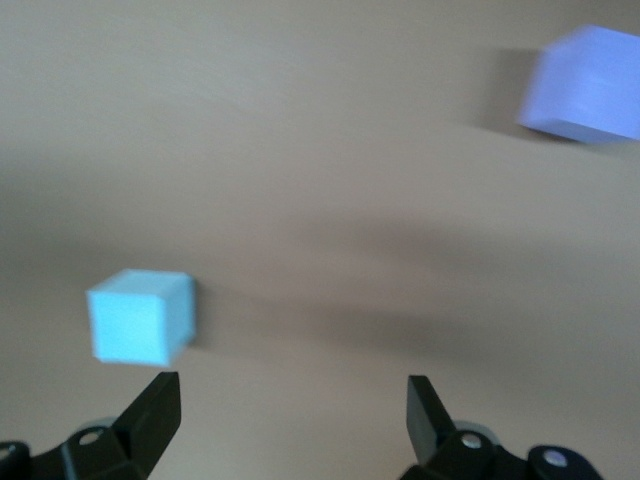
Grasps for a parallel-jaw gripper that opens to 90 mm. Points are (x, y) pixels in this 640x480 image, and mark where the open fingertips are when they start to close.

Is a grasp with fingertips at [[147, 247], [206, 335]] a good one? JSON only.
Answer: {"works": false, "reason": "slips"}

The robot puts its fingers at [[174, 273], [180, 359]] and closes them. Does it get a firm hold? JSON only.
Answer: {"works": true}

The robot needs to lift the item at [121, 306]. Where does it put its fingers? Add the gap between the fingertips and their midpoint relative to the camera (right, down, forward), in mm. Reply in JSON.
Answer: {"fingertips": [[111, 275], [178, 355]], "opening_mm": 90, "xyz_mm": [-154, 65, 333]}

